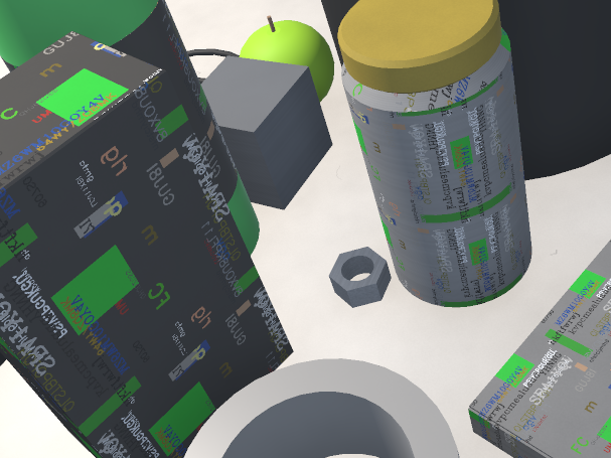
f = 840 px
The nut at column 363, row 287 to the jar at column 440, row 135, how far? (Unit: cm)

11.1 cm.

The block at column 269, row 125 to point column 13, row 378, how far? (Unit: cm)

18.8 cm.

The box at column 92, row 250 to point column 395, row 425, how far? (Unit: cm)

12.9 cm.

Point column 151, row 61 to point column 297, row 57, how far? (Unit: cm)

15.0 cm.

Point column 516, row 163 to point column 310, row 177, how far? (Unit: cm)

16.6 cm.

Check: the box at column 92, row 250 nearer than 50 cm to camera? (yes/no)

Yes.

